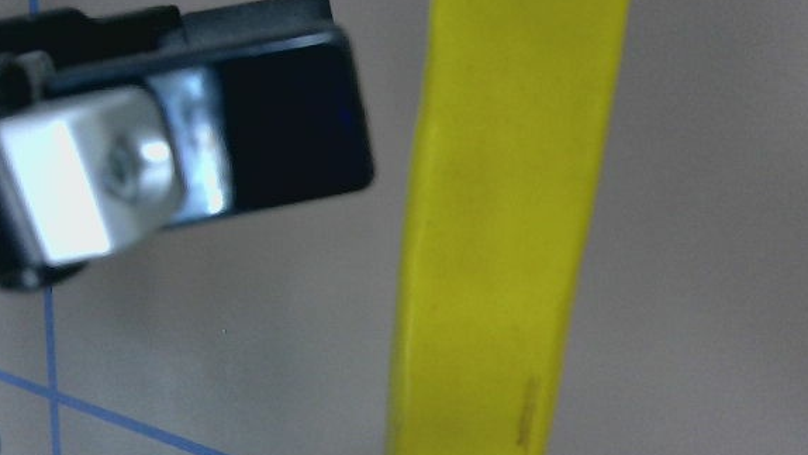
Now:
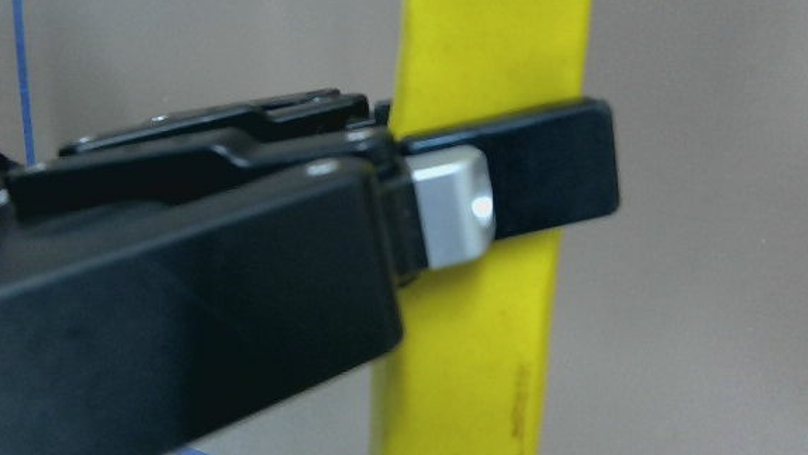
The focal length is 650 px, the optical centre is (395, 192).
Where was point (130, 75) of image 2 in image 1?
hidden
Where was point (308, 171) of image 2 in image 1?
moved
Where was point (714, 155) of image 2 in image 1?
[717, 169]
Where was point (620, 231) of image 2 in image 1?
[622, 240]
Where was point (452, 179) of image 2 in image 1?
moved
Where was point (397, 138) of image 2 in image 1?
moved
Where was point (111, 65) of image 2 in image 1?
hidden
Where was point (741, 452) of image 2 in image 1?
out of view
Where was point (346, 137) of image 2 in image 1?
moved
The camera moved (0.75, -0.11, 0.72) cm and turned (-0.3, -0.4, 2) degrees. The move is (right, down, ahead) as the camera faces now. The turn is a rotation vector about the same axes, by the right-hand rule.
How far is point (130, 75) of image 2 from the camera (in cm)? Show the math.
Match in image 1: hidden, so can't triangulate
Estimated depth ≈ 44.7 cm
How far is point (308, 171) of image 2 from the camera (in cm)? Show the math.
Match in image 1: it moved, so can't triangulate
Estimated depth ≈ 10.0 cm
